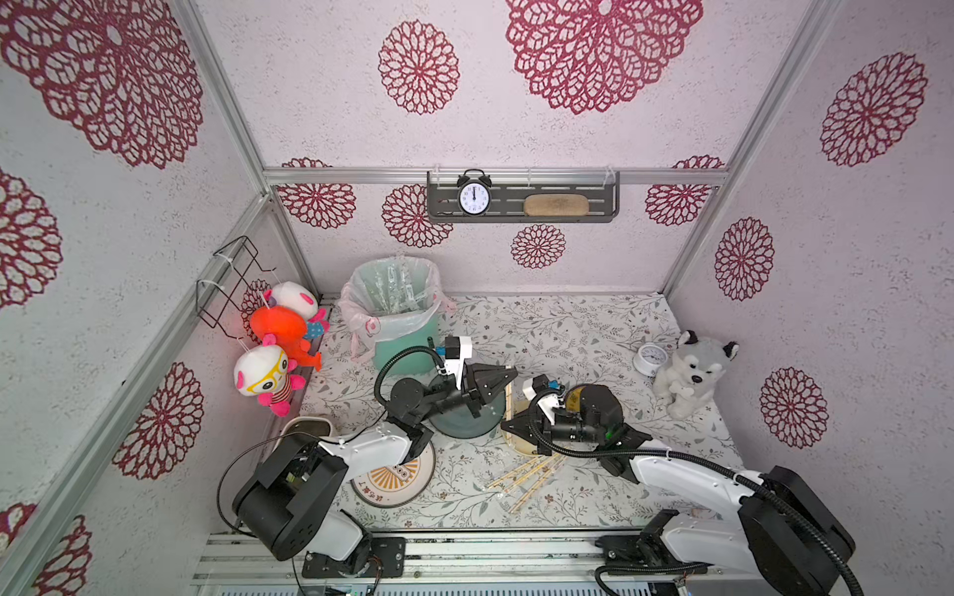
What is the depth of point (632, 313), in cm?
119.7
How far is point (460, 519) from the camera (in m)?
0.81
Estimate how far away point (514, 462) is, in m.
0.88
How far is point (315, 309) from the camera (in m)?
0.99
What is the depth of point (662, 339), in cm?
112.4
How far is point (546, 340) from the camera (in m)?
1.13
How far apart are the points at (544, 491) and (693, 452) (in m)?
0.39
